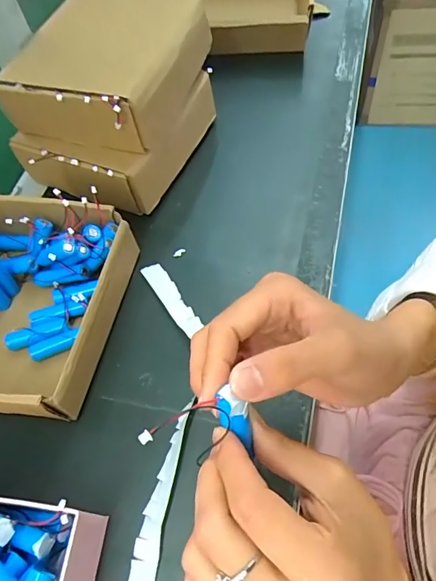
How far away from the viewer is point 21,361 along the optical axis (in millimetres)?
356

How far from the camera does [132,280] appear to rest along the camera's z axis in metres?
0.394

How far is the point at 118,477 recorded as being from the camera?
0.312 metres

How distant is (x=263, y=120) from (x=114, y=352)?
33.1 centimetres

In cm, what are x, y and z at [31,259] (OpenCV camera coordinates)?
(-15.7, -2.6, 37.2)

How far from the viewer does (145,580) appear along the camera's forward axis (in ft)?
0.905

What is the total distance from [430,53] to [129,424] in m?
1.601

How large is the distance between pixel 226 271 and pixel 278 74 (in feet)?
1.037

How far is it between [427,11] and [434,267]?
141.8 centimetres

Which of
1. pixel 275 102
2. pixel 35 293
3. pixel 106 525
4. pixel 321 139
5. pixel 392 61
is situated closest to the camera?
pixel 106 525

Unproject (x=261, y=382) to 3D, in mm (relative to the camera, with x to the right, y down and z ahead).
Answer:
(19, 40, 186)

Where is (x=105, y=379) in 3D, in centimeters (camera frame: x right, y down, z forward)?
(-8.9, 7.1, 34.6)

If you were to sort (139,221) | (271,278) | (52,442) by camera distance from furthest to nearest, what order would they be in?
(139,221)
(52,442)
(271,278)

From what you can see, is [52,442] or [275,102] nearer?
[52,442]

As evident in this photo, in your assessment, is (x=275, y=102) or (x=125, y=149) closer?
(x=125, y=149)

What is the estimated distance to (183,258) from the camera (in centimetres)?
40.3

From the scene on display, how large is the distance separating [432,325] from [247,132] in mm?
345

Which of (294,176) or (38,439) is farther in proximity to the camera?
(294,176)

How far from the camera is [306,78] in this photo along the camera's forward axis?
56.8cm

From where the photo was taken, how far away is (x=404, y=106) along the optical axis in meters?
1.597

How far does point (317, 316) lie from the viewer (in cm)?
20.7

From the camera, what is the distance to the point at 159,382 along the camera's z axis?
0.341 m
